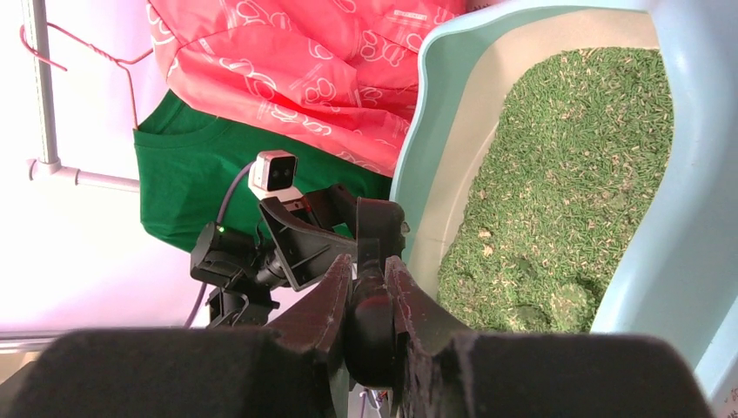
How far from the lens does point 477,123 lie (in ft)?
1.53

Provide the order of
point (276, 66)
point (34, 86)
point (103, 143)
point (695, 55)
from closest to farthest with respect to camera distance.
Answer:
point (695, 55)
point (276, 66)
point (34, 86)
point (103, 143)

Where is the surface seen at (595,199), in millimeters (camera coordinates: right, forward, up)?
(220, 368, 13)

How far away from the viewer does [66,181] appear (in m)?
0.53

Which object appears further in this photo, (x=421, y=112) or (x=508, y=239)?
(x=508, y=239)

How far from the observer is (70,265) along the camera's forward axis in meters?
0.67

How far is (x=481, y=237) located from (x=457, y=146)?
0.12 m

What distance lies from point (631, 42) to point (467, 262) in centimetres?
28.9

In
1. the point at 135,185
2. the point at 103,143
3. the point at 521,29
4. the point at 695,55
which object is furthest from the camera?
the point at 135,185

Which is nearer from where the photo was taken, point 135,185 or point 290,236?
point 290,236

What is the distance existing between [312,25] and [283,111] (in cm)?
11.4

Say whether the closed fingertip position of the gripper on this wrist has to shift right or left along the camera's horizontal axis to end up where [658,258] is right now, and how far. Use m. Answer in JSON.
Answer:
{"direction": "right", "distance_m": 0.144}

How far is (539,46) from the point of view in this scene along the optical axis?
0.40 m

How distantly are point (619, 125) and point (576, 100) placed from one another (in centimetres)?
5.2

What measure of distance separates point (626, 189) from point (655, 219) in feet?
0.61

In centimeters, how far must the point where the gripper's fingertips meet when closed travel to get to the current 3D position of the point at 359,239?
5.1

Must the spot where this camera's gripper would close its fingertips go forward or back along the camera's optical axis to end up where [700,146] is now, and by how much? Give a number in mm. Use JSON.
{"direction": "forward", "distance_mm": 24}

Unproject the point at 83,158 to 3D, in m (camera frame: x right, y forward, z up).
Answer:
(-0.413, 0.532, 0.079)

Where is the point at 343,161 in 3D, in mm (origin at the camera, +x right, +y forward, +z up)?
(-47, 600, 82)

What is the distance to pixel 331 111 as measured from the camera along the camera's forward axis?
0.45 m

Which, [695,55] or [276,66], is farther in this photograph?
[276,66]

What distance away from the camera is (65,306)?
74.9cm

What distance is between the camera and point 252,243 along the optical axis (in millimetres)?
442

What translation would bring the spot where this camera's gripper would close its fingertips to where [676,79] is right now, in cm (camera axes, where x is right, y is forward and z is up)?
(14.2, 2.3, 8.0)

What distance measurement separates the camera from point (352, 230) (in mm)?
453

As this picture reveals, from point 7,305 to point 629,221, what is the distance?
1004mm

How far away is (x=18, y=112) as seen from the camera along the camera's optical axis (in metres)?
0.47
